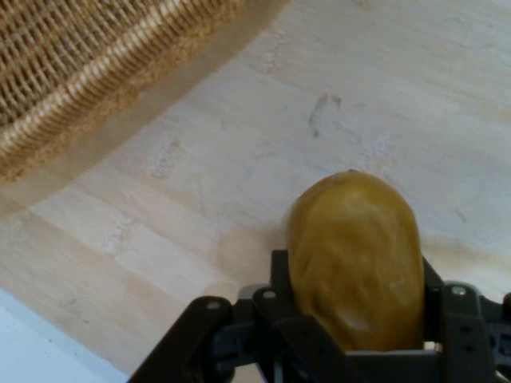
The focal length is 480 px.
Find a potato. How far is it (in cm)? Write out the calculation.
Pixel: (357, 273)
Edges: (289, 266), (420, 257)
Apparent span = √((420 − 289)² + (266 − 257)²) = 131 px
Physical span ≈ 4.1 cm
Distance from the camera = focal length × physical span ÷ apparent span = 480 × 4.1 ÷ 131 = 15.0 cm
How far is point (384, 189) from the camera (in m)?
0.157
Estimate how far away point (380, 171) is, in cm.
21.8
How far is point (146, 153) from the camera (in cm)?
24.6
